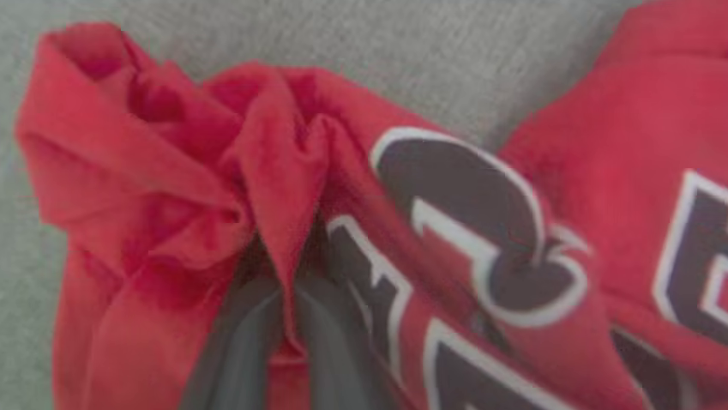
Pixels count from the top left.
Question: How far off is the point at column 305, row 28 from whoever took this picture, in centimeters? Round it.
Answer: Somewhere near 10cm.

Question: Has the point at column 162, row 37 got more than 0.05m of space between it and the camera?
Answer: yep

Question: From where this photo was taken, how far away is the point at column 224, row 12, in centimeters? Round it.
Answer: It's roughly 10cm from the lens.

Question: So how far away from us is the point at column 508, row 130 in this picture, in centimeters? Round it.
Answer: Somewhere near 10cm.

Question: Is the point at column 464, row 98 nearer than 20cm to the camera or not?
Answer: yep

